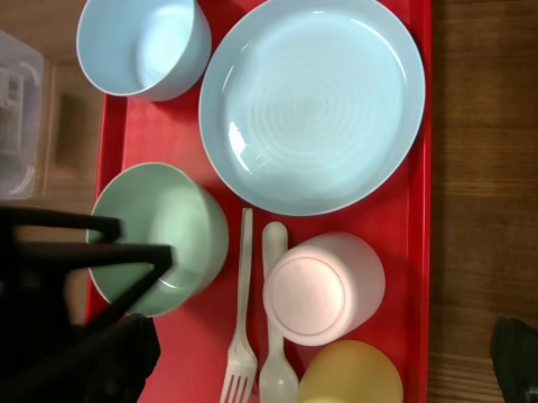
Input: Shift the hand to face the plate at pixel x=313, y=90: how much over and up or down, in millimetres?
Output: Left 10 millimetres, then up 29 millimetres
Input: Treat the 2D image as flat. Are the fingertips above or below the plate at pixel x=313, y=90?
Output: Below
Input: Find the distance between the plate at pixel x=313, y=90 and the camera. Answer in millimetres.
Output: 305 millimetres
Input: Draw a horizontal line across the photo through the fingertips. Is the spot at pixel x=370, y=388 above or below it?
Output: Below
